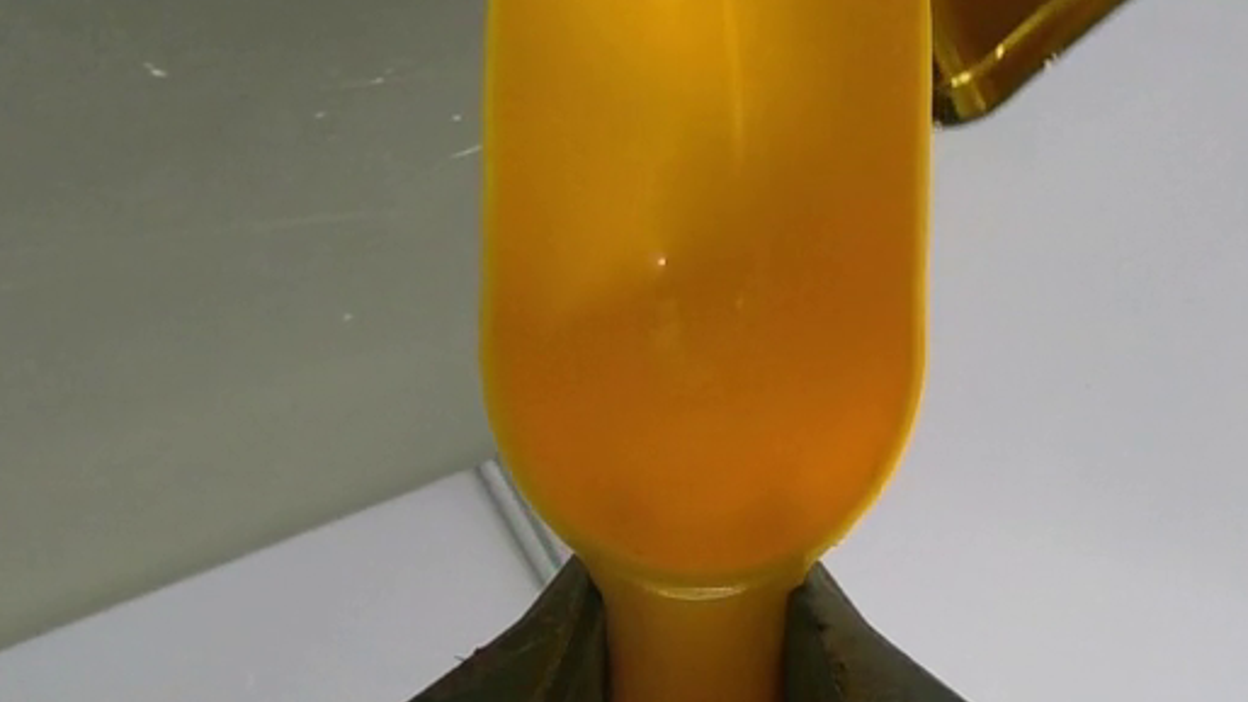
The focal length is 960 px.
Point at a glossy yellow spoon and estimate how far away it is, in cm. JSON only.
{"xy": [707, 103], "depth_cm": 10.0}
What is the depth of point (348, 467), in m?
0.62
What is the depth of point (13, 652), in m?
0.57
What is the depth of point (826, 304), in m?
0.10
